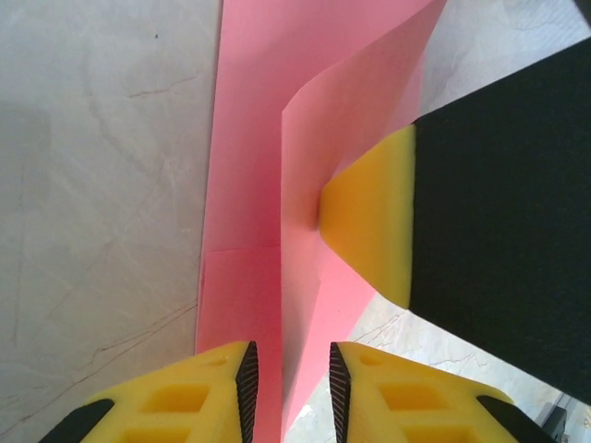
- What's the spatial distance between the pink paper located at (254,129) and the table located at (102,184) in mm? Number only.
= 41
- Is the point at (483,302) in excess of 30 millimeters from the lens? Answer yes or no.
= yes
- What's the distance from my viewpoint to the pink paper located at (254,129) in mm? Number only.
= 99
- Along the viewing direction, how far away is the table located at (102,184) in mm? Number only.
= 76
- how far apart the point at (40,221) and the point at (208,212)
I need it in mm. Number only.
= 36
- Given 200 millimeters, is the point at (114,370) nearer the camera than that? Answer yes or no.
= yes
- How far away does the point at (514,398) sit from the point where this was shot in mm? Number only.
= 310
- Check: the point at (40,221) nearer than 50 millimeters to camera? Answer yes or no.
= no
